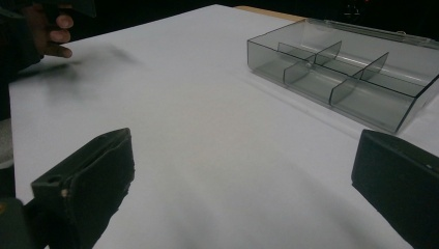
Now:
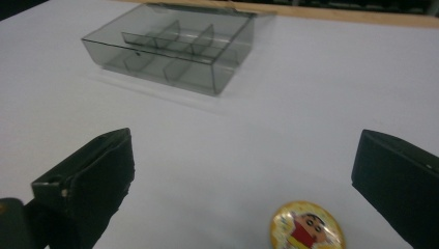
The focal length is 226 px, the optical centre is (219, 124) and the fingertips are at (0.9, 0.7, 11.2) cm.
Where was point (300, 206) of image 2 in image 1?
out of view
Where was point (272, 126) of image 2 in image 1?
out of view
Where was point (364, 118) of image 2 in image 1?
out of view
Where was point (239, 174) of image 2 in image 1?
out of view
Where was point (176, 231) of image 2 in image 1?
out of view
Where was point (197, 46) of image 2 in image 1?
[368, 71]
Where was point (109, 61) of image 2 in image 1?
[258, 67]
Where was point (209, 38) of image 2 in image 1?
[377, 67]
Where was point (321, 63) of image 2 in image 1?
out of view
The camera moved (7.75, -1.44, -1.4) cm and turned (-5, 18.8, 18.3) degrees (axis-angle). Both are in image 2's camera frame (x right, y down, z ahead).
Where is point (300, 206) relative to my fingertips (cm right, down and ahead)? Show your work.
Match in image 1: out of view, so can't triangulate
Depth ≈ 15.5 cm
Right of the camera = (x − centre x) × depth / focal length = (300 − 219) × 15.5 / 226 = 5.6 cm
Down from the camera = (y − centre y) × depth / focal length = (206 − 124) × 15.5 / 226 = 5.6 cm
From the fingertips = (right, down, depth) − fingertips = (5.6, 5.6, 15.5) − (0.9, 0.7, 11.2) = (4.7, 4.9, 4.3) cm
Would the fingertips close on that exact spot? no
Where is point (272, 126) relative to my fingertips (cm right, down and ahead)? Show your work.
Match in image 1: out of view, so can't triangulate
Depth ≈ 21.3 cm
Right of the camera = (x − centre x) × depth / focal length = (272 − 219) × 21.3 / 226 = 5.0 cm
Down from the camera = (y − centre y) × depth / focal length = (126 − 124) × 21.3 / 226 = 0.2 cm
From the fingertips = (right, down, depth) − fingertips = (5.0, 0.2, 21.3) − (0.9, 0.7, 11.2) = (4.1, -0.5, 10.1) cm
Would the fingertips close on that exact spot? no
